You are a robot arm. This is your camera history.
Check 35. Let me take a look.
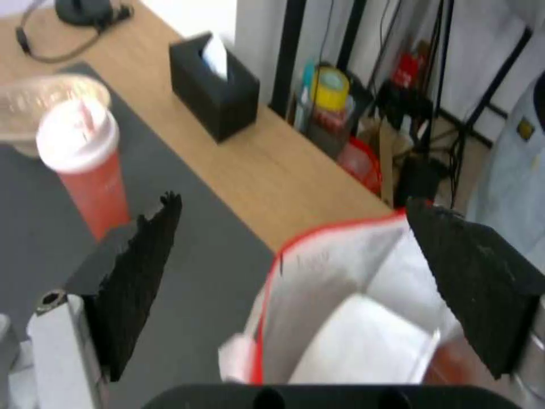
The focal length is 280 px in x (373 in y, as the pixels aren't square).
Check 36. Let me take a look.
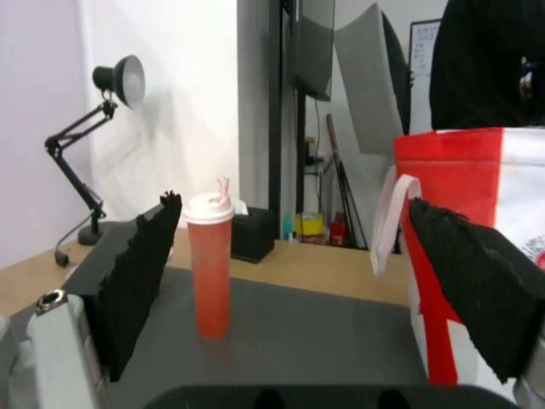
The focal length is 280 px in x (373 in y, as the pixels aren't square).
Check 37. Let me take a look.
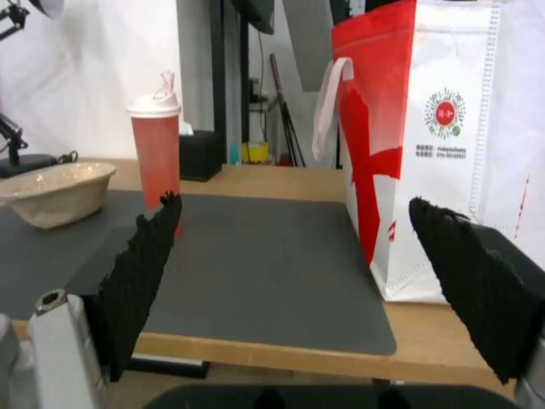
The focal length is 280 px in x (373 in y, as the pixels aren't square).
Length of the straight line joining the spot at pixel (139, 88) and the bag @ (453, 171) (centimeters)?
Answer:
About 95.9 centimetres
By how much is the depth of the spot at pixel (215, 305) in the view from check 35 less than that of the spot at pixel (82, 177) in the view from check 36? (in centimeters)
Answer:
69.8 centimetres
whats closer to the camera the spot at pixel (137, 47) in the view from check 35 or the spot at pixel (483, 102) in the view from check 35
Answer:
The spot at pixel (137, 47) in the view from check 35
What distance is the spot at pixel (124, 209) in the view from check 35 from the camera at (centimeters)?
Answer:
About 45.1 centimetres
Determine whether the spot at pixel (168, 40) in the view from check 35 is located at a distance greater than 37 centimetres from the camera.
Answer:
Yes
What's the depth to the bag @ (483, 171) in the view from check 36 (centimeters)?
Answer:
About 26.4 centimetres
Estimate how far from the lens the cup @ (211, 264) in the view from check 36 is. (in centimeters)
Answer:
About 47.5 centimetres
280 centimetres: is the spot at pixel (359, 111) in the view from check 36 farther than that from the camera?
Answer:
No
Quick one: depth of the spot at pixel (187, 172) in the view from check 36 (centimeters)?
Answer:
About 104.1 centimetres
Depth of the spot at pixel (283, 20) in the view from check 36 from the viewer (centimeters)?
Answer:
About 105.0 centimetres
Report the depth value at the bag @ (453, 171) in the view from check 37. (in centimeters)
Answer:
About 32.6 centimetres
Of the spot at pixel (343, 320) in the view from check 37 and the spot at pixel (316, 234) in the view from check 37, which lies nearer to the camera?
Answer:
The spot at pixel (343, 320) in the view from check 37
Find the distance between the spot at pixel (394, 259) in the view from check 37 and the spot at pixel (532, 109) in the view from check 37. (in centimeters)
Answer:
About 19.4 centimetres
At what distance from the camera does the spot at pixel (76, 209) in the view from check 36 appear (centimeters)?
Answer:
About 121.3 centimetres
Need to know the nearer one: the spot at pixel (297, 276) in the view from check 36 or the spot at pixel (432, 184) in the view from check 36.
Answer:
The spot at pixel (432, 184) in the view from check 36
